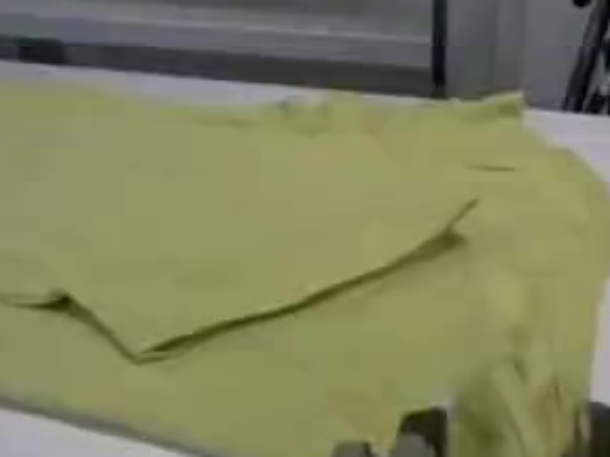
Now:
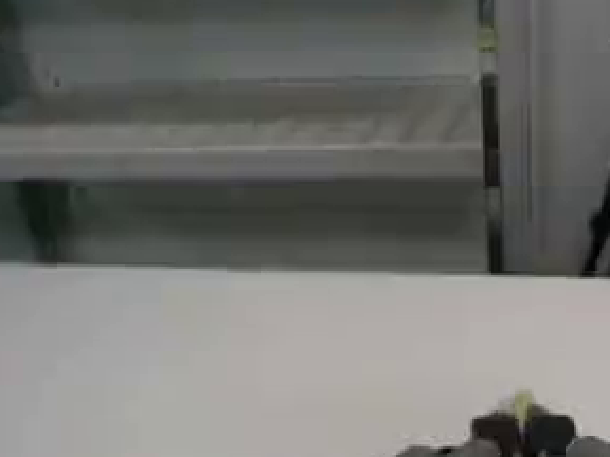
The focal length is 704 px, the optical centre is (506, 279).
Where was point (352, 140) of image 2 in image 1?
[327, 29]
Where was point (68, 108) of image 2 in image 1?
out of view
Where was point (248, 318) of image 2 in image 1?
[206, 105]
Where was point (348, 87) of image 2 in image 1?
out of view
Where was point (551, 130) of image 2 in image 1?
[521, 51]
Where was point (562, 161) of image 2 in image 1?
[528, 82]
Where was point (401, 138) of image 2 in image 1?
[371, 31]
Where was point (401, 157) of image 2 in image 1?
[367, 45]
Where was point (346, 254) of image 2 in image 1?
hidden
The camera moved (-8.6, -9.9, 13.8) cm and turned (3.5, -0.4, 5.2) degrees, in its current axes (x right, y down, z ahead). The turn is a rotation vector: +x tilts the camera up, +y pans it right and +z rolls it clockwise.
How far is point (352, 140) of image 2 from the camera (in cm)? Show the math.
In image 1: (327, 29)
Lens distortion: small
With the camera's turn undone = (327, 29) rotated by (-3.5, 0.4, -5.2) degrees = (316, 93)
Disparity in y = 93 − 140 = -47 px
Pixels from centre = 93 − 279 = -186 px
Depth = (focal length × move down − pixels from centre × move ahead) ÷ disparity = (704 × (-9.9) − (-186) × 13.8) ÷ (-47) = (-6969.6 − (-2566.8)) ÷ (-47) = -4402.8 ÷ (-47) = 93.7 cm
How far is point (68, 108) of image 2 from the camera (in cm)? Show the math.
In image 1: out of view, so can't triangulate
Depth by eye ≈ 115.0 cm
